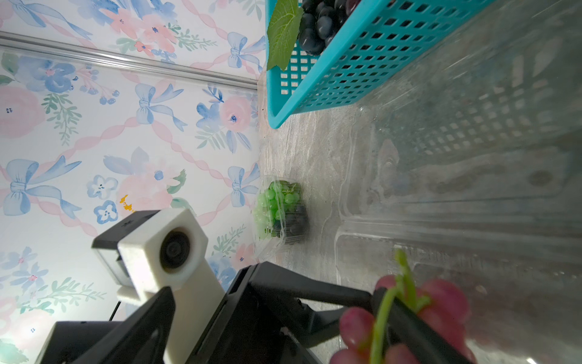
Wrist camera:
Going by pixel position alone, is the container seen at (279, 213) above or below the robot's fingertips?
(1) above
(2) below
(1)
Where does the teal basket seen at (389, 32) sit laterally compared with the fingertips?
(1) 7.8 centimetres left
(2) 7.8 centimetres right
(2)
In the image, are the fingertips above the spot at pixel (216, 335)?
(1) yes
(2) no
(1)
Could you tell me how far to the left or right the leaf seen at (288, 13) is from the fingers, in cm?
0.6 centimetres right
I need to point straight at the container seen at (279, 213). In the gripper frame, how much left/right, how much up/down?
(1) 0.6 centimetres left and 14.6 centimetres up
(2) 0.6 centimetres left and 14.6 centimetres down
(2)
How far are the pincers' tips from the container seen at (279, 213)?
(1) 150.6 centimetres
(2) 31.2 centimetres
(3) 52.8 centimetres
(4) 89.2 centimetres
(2)
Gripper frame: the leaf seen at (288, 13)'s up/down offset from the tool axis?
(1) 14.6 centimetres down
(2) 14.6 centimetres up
(2)
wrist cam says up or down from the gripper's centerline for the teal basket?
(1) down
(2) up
(2)
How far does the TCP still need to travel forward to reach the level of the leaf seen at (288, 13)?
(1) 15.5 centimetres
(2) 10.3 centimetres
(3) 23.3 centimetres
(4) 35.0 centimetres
(3)
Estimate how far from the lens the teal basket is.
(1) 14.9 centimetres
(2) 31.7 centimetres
(1)
